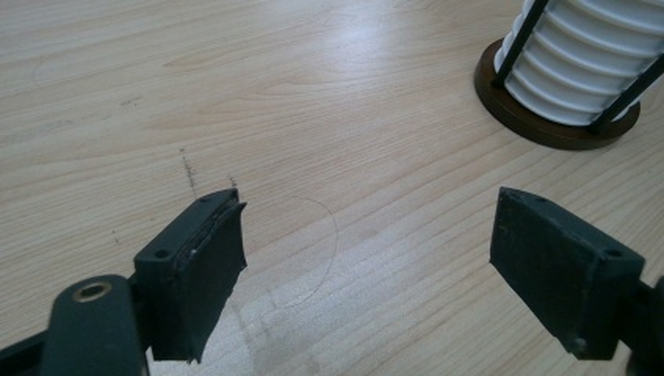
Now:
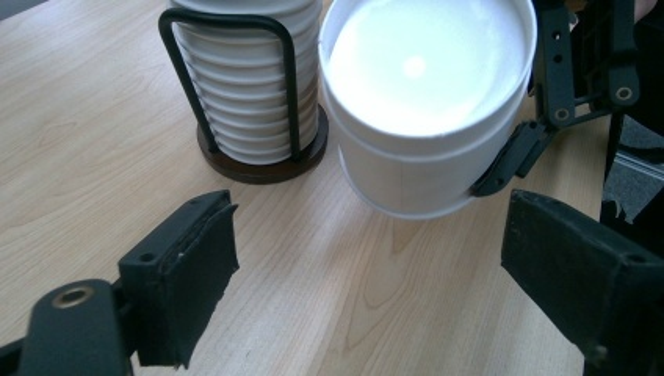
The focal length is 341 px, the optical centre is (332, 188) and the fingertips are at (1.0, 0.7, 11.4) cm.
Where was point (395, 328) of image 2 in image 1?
out of view
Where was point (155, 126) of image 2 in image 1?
[429, 44]
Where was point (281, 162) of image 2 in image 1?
[573, 126]
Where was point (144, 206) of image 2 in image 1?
[406, 112]
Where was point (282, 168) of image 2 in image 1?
[571, 134]
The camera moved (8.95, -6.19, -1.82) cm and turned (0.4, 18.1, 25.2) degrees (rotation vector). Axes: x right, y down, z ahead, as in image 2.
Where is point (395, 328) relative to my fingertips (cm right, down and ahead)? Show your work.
Same point in image 1: out of view, so can't triangulate
Depth ≈ 20.8 cm
Right of the camera = (x - centre x) · depth / focal length = (395 - 332) · 20.8 / 341 = 3.8 cm
Down from the camera = (y - centre y) · depth / focal length = (328 - 188) · 20.8 / 341 = 8.5 cm
From the fingertips = (right, down, depth) - fingertips = (3.8, 8.5, 20.8) - (1.0, 0.7, 11.4) = (2.8, 7.8, 9.4) cm
Between the fingers? no
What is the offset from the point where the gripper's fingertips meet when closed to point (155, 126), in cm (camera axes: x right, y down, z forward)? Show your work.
Same point in image 1: (429, 44)
Lens distortion: small
Corrected for the turn = (429, 44) rotated by (-0.4, -18.1, -25.2) degrees = (254, 44)
Parallax in x = 254 - 155 = 99 px
Pixels from centre = 254 - 332 = -78 px
Depth = (focal length · move right - pixels from centre · move ahead) / parallax = (341 · 8.95 - (-78) · (-1.82)) / 99 = (3051.95 - 141.96) / 99 = 2909.99 / 99 = 29.4 cm
Right of the camera = (x - centre x) · depth / focal length = (155 - 332) · 29.4 / 341 = -15.3 cm
Down from the camera = (y - centre y) · depth / focal length = (126 - 188) · 29.4 / 341 = -5.3 cm
From the fingertips = (right, down, depth) - fingertips = (-15.3, -5.3, 29.4) - (1.0, 0.7, 11.4) = (-16.3, -6.0, 18.0) cm
Between the fingers? no
